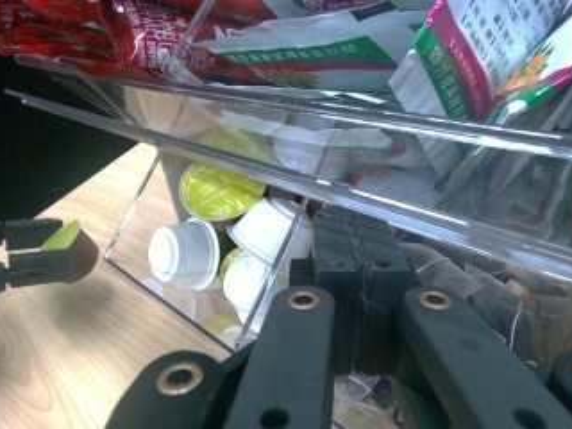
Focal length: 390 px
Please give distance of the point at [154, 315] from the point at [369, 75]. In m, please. The distance is about 0.276 m.
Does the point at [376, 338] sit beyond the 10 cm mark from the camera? nope
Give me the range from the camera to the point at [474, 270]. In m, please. I'd estimate 0.181 m.
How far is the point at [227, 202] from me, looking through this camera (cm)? Estimated at 23.5 cm.
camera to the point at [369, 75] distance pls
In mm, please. It's 120 mm away.
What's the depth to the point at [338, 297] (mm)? The point at [338, 297] sits about 79 mm away.
